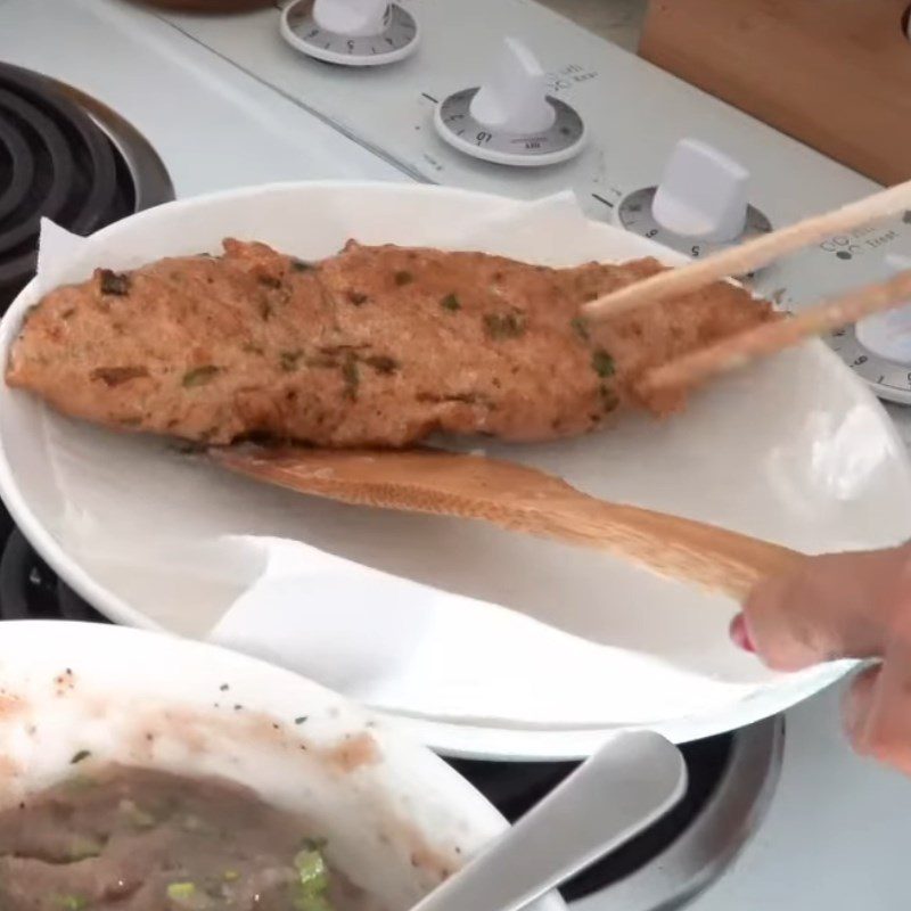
the white stove control knob at pixel x=695, y=203 span across - 5.0 cm
true distance the wooden spatula at pixel x=520, y=507 to the white stove control knob at pixel x=695, y=203 - 20.8 cm
